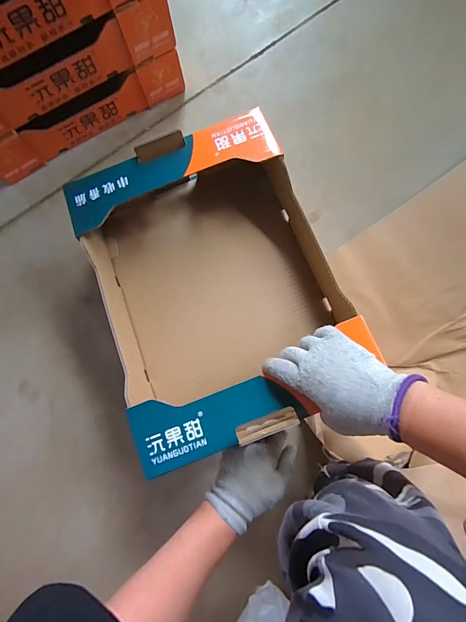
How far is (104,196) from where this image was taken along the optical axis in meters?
0.444

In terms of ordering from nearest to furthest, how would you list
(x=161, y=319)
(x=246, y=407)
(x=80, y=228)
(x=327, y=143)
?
(x=246, y=407)
(x=80, y=228)
(x=161, y=319)
(x=327, y=143)

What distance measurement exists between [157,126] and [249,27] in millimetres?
268

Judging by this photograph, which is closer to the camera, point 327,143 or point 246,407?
point 246,407

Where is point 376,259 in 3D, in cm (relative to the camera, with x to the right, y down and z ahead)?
(26.0, -9.3, 60.3)

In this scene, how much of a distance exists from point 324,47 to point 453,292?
1.693ft

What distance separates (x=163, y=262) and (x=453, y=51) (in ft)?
2.237

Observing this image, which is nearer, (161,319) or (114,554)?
(161,319)

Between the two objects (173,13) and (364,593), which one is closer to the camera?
(364,593)

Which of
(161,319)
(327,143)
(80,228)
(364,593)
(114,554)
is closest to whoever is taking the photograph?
(364,593)

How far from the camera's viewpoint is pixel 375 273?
1.969ft

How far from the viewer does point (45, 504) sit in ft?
1.905

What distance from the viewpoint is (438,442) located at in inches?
9.88

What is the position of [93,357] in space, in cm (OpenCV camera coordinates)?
(-25.7, 8.6, 61.3)

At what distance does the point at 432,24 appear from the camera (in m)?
0.629

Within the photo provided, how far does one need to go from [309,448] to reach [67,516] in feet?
1.430

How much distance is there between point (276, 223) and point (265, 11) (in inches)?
19.38

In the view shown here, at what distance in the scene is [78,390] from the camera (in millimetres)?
600

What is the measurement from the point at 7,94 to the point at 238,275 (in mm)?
445

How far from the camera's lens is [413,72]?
0.631 metres

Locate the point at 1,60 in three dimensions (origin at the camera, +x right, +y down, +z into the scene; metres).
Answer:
(-0.320, -0.347, 0.462)

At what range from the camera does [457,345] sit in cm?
55.7

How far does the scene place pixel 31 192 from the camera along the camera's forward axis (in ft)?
2.121
